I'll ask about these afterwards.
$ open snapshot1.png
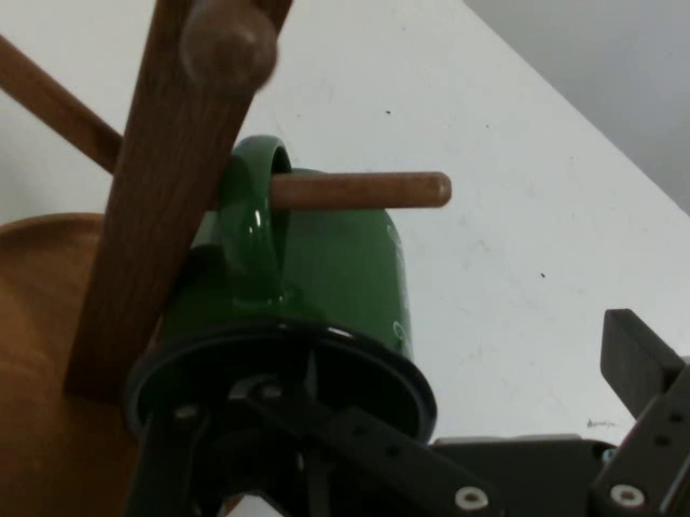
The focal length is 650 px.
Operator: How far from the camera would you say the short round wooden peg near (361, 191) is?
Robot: 161 millimetres
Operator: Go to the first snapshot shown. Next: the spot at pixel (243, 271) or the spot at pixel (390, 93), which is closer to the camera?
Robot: The spot at pixel (243, 271)
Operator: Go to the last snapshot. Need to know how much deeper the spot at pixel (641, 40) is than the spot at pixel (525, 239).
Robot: 305 millimetres
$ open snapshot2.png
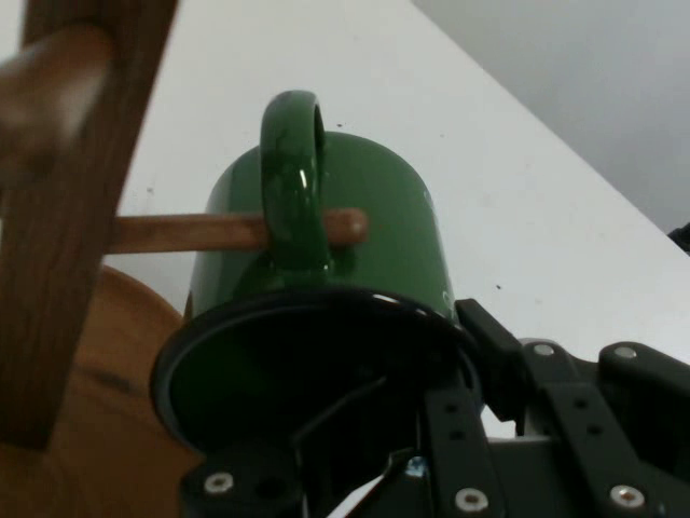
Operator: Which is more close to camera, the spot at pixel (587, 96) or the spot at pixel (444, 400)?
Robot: The spot at pixel (444, 400)
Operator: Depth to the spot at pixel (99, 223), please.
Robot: 154 millimetres
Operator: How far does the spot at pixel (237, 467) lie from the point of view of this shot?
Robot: 113 millimetres
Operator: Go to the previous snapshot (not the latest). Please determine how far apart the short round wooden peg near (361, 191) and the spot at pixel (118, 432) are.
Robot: 139 millimetres
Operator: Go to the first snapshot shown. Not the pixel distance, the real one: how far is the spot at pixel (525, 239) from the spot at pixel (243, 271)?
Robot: 306 millimetres
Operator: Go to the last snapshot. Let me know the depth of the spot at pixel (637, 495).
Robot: 93 millimetres
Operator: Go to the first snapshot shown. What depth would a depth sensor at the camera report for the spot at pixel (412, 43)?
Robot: 514 millimetres
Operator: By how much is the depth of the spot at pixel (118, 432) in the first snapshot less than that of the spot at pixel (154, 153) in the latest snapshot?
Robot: 116 millimetres
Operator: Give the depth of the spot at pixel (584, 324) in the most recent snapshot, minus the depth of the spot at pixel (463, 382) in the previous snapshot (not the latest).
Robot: 98 millimetres
